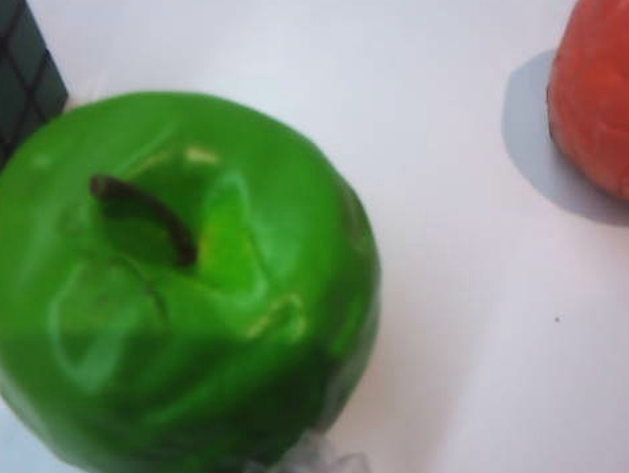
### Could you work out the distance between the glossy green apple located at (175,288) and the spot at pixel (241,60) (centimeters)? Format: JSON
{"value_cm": 13.2}

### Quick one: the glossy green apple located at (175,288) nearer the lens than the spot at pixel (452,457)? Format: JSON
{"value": true}

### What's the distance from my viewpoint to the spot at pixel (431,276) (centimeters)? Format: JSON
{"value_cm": 17.8}

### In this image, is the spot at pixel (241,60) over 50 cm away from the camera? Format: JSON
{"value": false}

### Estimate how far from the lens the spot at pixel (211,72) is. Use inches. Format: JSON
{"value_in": 8.1}

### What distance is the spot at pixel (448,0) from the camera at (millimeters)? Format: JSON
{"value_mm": 231}

